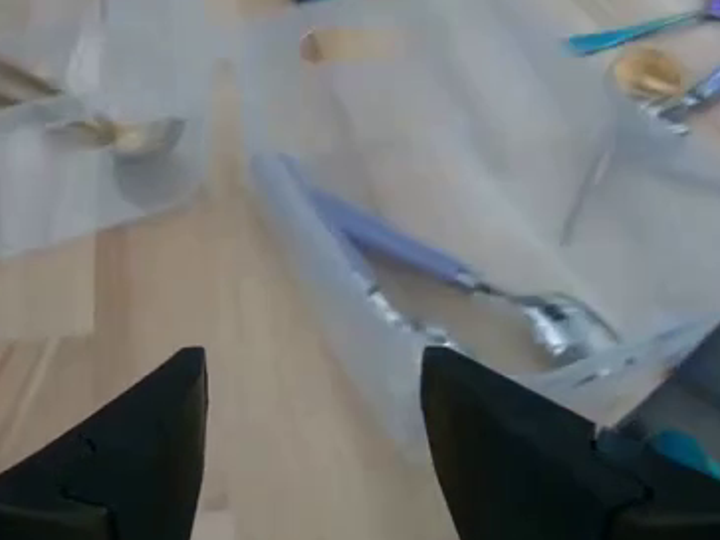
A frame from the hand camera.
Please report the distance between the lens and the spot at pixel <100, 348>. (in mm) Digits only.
249
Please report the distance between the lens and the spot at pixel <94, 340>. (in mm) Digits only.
251
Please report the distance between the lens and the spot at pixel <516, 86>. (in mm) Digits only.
418
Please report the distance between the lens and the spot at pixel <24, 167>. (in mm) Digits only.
304
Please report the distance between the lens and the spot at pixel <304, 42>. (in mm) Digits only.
415
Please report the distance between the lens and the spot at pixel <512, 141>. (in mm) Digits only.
381
